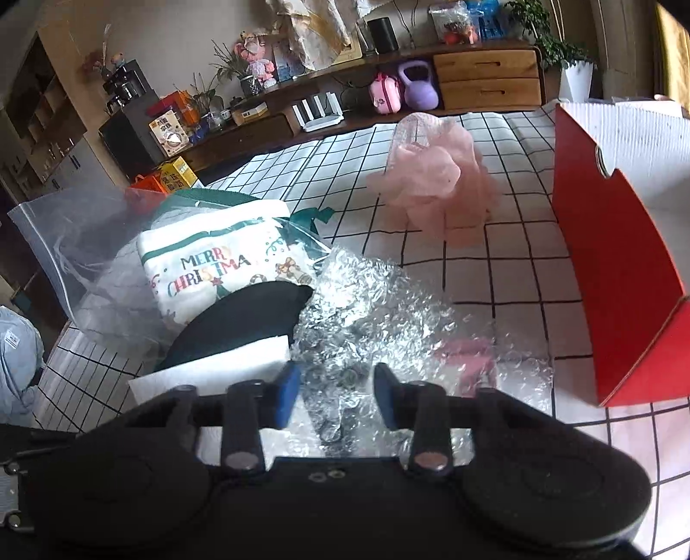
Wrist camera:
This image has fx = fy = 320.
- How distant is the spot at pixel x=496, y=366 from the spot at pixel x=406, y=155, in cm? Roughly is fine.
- roughly 17cm
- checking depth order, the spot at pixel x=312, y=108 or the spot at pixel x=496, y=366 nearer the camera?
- the spot at pixel x=496, y=366
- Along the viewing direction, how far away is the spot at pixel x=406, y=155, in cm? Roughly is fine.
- roughly 23cm
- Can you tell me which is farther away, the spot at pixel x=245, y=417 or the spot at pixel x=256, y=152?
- the spot at pixel x=256, y=152
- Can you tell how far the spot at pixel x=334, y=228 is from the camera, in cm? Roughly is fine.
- roughly 33cm
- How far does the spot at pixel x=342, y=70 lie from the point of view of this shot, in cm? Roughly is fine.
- roughly 129cm
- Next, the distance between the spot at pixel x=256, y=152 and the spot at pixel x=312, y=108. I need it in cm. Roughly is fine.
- roughly 42cm
